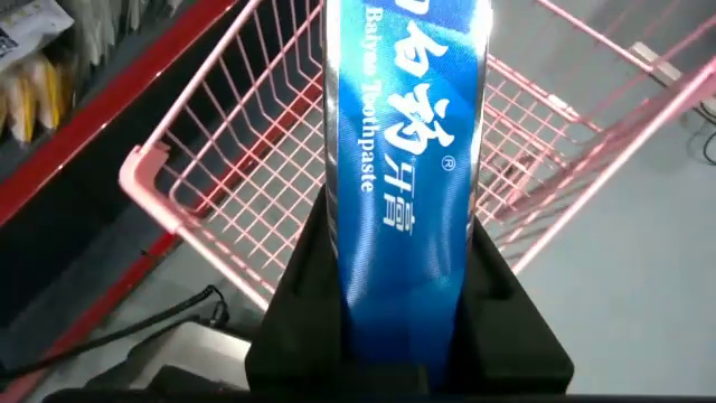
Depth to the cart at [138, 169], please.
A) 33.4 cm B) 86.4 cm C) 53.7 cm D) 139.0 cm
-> A) 33.4 cm
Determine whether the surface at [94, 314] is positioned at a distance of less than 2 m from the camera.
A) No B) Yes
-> B) Yes
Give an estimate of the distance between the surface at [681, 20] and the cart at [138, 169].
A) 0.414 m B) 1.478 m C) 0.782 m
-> B) 1.478 m
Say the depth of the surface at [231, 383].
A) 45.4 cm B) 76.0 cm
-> B) 76.0 cm
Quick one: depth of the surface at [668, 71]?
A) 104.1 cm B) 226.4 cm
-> A) 104.1 cm
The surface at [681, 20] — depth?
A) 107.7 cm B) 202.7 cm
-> A) 107.7 cm
